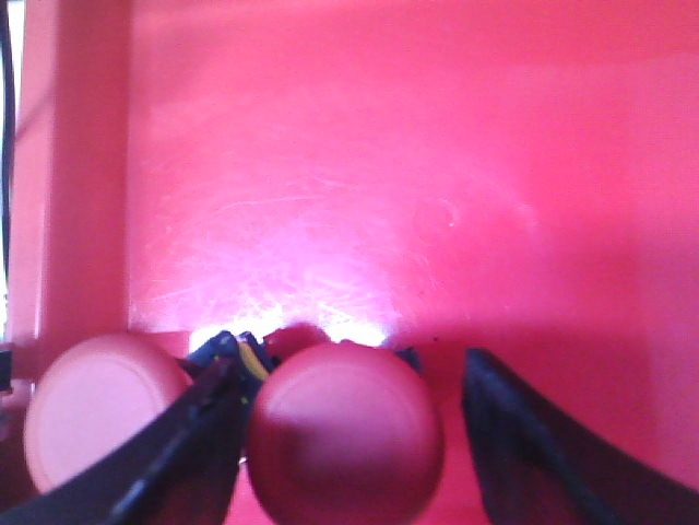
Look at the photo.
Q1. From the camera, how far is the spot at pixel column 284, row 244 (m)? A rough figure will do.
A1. 0.19

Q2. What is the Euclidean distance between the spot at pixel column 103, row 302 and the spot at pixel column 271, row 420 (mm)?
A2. 112

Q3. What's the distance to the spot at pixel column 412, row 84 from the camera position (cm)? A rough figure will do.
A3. 19

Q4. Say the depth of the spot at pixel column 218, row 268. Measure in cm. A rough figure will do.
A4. 19

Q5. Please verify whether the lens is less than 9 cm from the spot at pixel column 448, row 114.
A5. no

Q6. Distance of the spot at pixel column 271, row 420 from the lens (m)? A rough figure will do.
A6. 0.10

